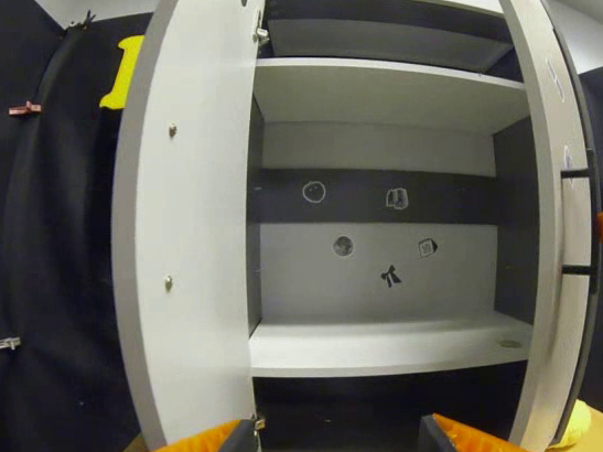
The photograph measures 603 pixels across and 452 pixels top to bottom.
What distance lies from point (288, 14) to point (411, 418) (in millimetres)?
840

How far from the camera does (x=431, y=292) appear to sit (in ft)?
2.162

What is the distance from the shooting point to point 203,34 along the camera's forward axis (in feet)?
0.721

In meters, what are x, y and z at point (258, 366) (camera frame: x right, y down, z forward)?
(-0.056, 0.192, 0.396)

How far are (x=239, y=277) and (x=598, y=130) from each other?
122.2cm

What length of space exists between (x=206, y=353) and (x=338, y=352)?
24.9cm

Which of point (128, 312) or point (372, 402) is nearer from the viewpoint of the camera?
point (128, 312)

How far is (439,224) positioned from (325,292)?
27.5 centimetres

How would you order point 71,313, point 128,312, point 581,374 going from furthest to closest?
point 71,313 → point 581,374 → point 128,312

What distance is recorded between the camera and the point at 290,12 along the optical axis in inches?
19.37

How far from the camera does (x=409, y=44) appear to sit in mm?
590

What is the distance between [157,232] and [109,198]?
0.786 metres

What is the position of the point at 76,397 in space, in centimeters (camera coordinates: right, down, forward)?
(-67.6, 53.4, 75.7)

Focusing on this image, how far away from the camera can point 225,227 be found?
32.4 cm

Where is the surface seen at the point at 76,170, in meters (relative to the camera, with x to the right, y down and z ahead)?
(-0.613, -0.185, 0.810)

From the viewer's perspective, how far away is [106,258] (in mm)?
822

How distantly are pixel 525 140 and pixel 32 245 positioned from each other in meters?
1.185

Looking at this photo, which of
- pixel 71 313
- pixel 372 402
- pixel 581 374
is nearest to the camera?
pixel 581 374

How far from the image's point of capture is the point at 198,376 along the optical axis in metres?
0.223

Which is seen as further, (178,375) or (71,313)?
(71,313)

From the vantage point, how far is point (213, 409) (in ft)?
0.784

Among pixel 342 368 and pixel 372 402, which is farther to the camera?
pixel 372 402

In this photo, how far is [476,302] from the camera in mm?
658
